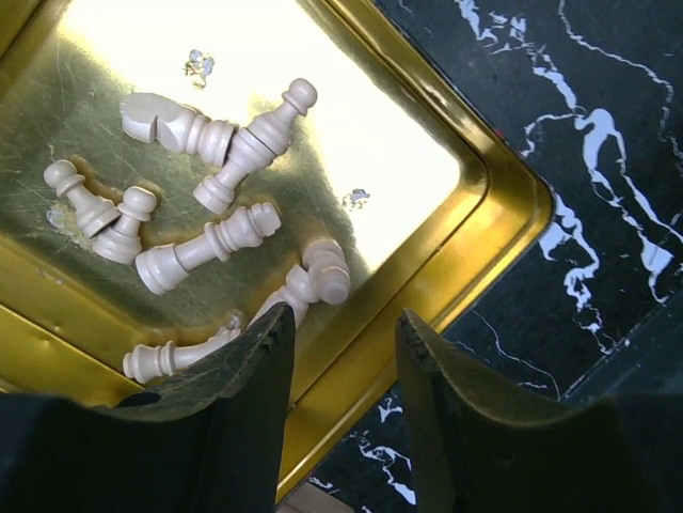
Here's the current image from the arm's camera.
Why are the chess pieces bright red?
They aren't red; the chess pieces are a pale, off-white colour.
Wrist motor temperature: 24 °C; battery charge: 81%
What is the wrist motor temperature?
The wrist motor temperature is 24 °C.
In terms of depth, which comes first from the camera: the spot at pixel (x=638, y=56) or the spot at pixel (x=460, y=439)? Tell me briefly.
Going with the spot at pixel (x=460, y=439).
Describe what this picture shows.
Pale chess pieces lie in a shiny gold tray on a dark surface with white veins, with two dark gripper fingers in the foreground.
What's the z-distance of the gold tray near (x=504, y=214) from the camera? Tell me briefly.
Somewhere near 17.5 cm.
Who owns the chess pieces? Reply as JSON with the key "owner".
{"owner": "can't tell from the photo"}
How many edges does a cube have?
Twelve edges
